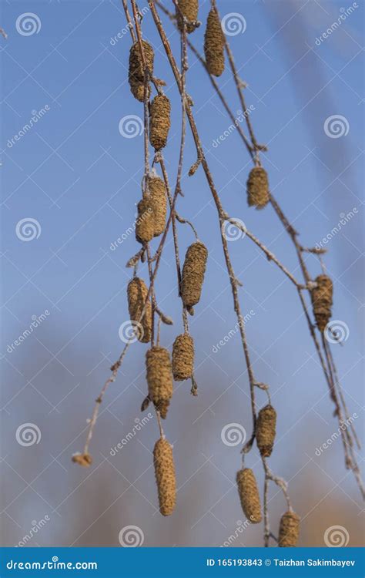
* **the brown seed pod located at (x=165, y=476) → the point at (x=189, y=17) length:** 175 mm
* **camera-to-brown seed pod located at (x=165, y=476) distance:** 453 mm
* **estimated depth of the point at (x=183, y=344):** 469 mm
* **the point at (x=152, y=228) camera depth:** 455 mm
